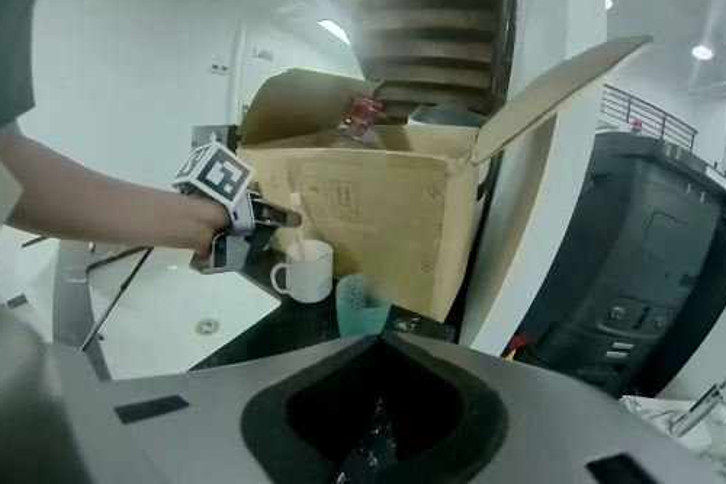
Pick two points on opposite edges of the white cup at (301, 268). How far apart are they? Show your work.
True size ≈ 10.3 cm
Edge pixels: (300, 301), (302, 241)
Size in pixels = √((302 - 300)² + (301 - 241)²) = 60 px
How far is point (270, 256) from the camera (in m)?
0.486
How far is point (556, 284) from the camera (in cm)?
57.6
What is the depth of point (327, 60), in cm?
302.5
